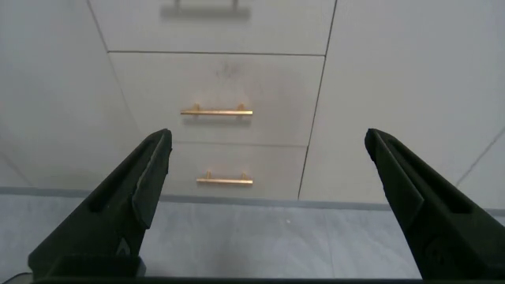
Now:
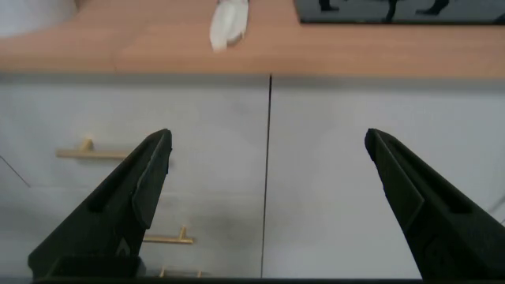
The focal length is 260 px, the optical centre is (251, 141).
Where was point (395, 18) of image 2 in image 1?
out of view
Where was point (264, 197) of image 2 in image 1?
[323, 68]
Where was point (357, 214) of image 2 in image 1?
[403, 95]
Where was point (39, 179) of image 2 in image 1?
[121, 42]
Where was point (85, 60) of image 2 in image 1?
out of view
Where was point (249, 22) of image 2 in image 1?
out of view
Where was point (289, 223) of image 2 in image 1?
[338, 109]
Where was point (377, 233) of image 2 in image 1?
[417, 126]
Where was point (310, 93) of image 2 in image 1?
out of view
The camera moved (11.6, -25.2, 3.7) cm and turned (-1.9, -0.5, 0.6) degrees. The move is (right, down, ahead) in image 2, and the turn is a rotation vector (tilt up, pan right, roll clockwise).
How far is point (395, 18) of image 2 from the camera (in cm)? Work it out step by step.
Same point in image 1: out of view, so can't triangulate
Estimated depth ≈ 32.1 cm
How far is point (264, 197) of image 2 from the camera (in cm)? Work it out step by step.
Same point in image 1: (323, 68)
Lens distortion: small
With the camera's turn undone = (323, 68) rotated by (1.9, 0.5, -0.6) degrees = (325, 58)
Shift in y = 58 − 197 = -139 px
Pixels from centre = 58 − 141 = -83 px
Depth = (focal length × move down − pixels from centre × move ahead) ÷ shift = (260 × (-25.2) − (-83) × 3.7) ÷ (-139) = (-6552 − (-307.1)) ÷ (-139) = -6244.9 ÷ (-139) = 44.9 cm
